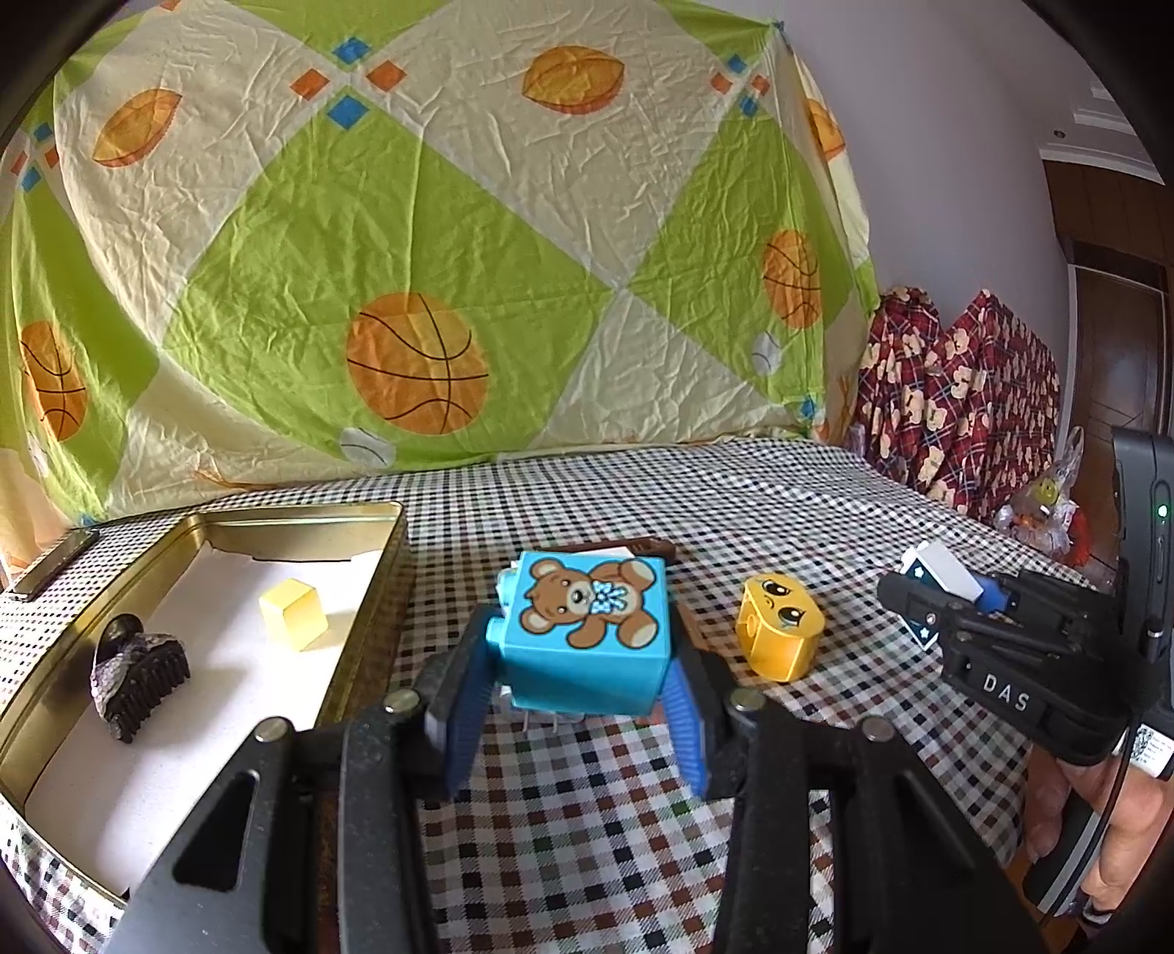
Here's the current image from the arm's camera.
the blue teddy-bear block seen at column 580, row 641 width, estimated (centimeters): 4
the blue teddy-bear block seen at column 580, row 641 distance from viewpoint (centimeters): 10
